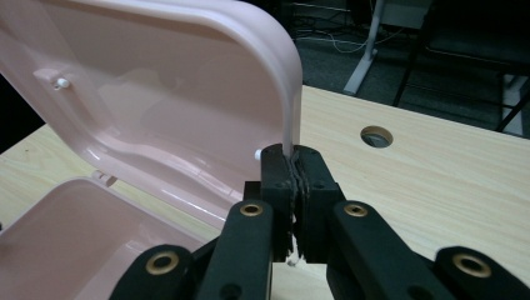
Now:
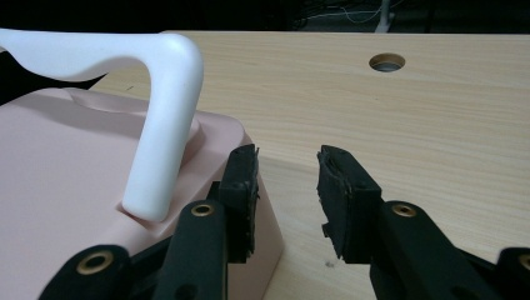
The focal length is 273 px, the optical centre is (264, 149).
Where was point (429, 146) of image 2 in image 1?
[409, 238]
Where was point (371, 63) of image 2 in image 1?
[362, 133]
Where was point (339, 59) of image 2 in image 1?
[332, 124]
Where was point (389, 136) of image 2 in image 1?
hidden
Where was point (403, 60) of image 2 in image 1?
[390, 136]
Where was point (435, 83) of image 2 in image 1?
[418, 168]
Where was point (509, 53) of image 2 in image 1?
[480, 148]
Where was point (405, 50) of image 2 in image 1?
[393, 126]
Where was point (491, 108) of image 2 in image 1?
[463, 204]
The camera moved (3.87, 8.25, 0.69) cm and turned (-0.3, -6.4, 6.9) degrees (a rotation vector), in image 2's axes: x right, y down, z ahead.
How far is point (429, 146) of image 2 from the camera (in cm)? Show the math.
In image 1: (409, 238)
Lens distortion: small
Corrected for the turn = (409, 238) rotated by (0.3, 6.4, -6.9) degrees = (461, 222)
Disparity in y = 222 - 146 = 76 px
Pixels from centre = 222 - 149 = 73 px
Depth = (focal length × move down - pixels from centre × move ahead) / disparity = (273 × 8.25 - 73 × 0.69) / 76 = (2252.25 - 50.37) / 76 = 2201.88 / 76 = 29.0 cm
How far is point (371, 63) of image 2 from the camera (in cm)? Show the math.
In image 1: (362, 133)
Lens distortion: small
Corrected for the turn = (362, 133) rotated by (0.3, 6.4, -6.9) degrees = (395, 117)
Disparity in y = 117 - 63 = 54 px
Pixels from centre = 117 - 149 = -32 px
Depth = (focal length × move down - pixels from centre × move ahead) / disparity = (273 × 8.25 - (-32) × 0.69) / 54 = (2252.25 - (-22.08)) / 54 = 2274.33 / 54 = 42.1 cm
